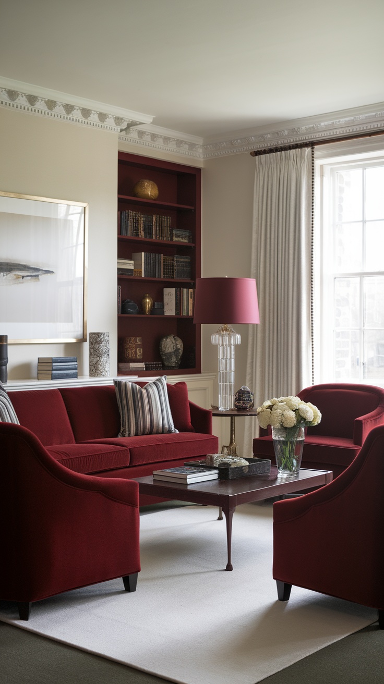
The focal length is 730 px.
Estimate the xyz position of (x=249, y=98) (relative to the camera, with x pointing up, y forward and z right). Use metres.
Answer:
(1.91, 5.71, 0.45)

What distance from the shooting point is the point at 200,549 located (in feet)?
14.0

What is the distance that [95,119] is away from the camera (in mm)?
6008

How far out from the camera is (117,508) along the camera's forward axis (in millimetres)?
3338

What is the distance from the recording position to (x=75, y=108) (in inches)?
229

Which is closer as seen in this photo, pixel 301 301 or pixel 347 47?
pixel 347 47

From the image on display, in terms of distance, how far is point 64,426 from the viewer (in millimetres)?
4969

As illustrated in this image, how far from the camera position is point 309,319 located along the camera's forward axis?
6.28 m

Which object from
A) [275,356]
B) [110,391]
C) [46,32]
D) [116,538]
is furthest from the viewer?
[275,356]

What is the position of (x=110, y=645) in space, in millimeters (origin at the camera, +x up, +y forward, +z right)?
(-1179, 2836, -317)

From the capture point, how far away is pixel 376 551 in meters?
2.96

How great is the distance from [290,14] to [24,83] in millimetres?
2185

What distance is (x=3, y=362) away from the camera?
17.0ft

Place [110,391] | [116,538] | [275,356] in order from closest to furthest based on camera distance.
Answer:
1. [116,538]
2. [110,391]
3. [275,356]

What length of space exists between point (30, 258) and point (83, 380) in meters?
1.02

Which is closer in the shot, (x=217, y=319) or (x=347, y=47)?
(x=347, y=47)

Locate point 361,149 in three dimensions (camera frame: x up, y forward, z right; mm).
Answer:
(1586, 6016, 1397)

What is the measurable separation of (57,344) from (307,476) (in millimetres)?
2478

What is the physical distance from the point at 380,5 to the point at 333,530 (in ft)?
9.32

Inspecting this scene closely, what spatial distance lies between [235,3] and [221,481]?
2.64 metres

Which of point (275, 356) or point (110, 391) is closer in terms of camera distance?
point (110, 391)

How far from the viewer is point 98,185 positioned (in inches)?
240

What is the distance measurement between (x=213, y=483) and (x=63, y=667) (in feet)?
5.04
